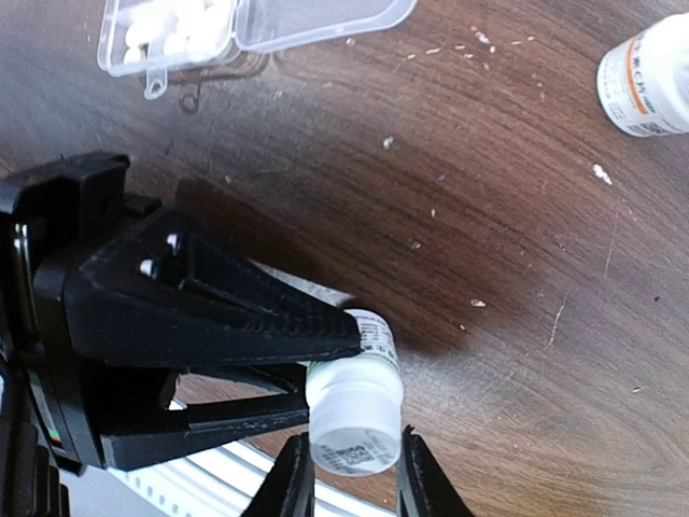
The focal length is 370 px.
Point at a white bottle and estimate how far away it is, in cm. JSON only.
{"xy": [355, 393], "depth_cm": 9.0}
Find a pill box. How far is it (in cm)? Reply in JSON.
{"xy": [152, 38], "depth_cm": 12.0}
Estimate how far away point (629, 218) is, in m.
0.10
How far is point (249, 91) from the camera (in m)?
0.12
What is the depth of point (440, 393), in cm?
13.5
